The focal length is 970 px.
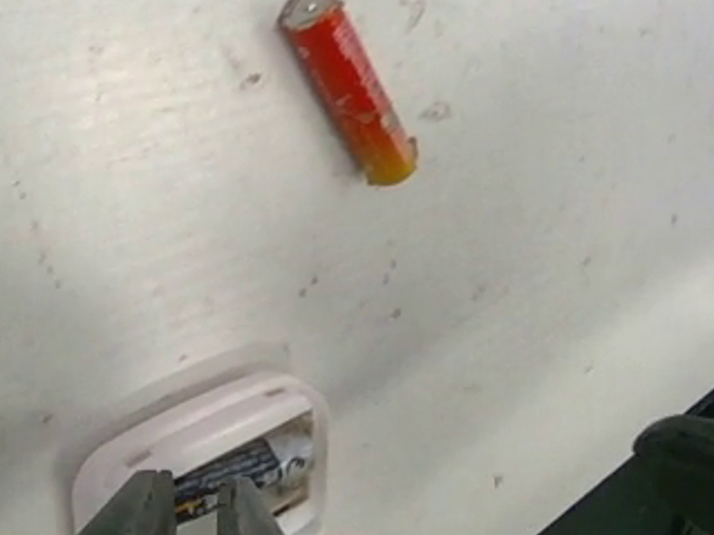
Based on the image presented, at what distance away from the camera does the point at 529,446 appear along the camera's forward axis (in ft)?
0.998

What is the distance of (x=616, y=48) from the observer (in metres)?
0.271

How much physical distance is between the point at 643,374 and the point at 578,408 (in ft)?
0.152

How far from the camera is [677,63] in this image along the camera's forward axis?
302 millimetres

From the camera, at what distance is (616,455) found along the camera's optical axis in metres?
0.362

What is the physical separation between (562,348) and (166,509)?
19.0cm

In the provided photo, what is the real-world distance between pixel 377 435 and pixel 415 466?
0.024 metres

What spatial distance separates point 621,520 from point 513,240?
0.573ft

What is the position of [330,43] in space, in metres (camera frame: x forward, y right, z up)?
(0.174, -0.005, 0.038)

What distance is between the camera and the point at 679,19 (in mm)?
294

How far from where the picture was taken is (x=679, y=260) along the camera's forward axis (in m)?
0.350

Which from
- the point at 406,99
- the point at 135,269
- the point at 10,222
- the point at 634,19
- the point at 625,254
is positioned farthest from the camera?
the point at 625,254

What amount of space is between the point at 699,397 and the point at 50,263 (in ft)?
1.064

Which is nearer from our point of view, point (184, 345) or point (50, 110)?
point (50, 110)

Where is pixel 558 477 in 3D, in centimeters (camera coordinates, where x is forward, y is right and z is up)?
(32.7, 6.6, -7.0)

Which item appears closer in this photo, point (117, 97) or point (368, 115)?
point (117, 97)

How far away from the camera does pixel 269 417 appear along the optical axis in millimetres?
182

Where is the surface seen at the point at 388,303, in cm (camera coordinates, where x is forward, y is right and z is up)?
(22.4, 0.6, -0.8)

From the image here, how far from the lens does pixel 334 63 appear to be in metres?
0.177

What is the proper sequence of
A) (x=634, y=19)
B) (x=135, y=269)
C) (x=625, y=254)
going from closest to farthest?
(x=135, y=269)
(x=634, y=19)
(x=625, y=254)

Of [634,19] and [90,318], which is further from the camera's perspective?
[634,19]

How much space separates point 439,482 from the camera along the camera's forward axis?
26.7 cm
